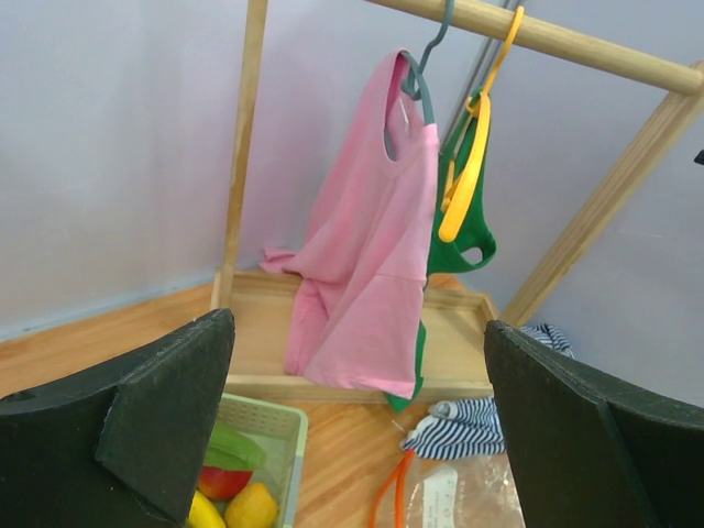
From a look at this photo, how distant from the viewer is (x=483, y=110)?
41.3cm

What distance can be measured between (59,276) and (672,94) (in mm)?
882

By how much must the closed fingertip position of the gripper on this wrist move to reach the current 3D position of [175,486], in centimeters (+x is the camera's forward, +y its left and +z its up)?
(-4.4, 4.4, -3.5)

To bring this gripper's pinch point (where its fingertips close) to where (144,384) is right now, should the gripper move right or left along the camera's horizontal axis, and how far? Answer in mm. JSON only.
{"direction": "left", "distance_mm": 44}

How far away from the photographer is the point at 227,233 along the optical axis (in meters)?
0.560

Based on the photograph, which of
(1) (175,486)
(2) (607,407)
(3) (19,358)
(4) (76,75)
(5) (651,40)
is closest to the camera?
(2) (607,407)

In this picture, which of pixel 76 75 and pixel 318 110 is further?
pixel 318 110

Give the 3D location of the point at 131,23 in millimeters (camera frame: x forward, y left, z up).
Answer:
(486, 261, 280)

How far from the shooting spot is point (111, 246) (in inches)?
26.01

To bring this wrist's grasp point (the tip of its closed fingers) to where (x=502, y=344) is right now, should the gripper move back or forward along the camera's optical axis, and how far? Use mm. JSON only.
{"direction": "back", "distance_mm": 21}

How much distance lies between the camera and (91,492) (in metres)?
0.073

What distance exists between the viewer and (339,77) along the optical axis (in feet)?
2.359

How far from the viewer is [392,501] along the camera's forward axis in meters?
0.619

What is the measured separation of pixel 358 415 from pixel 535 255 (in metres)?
0.520

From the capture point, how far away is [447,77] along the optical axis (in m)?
0.867

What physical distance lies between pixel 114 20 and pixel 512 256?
0.836m

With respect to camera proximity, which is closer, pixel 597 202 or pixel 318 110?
pixel 597 202

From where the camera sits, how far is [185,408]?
10.9cm

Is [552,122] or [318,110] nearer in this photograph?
[318,110]

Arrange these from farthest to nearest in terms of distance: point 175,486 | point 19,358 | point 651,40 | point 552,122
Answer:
point 552,122 > point 651,40 > point 19,358 > point 175,486

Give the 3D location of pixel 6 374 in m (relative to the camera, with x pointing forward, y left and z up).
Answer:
(0.599, 0.498, -0.150)

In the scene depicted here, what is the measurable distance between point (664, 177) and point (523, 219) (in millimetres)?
273

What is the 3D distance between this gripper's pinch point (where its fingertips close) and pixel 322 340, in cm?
38.1

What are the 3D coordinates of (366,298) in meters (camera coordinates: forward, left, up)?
(0.449, -0.008, -0.032)

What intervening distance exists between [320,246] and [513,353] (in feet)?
2.071

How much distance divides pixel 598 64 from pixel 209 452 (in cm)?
61.9

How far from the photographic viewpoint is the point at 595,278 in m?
0.842
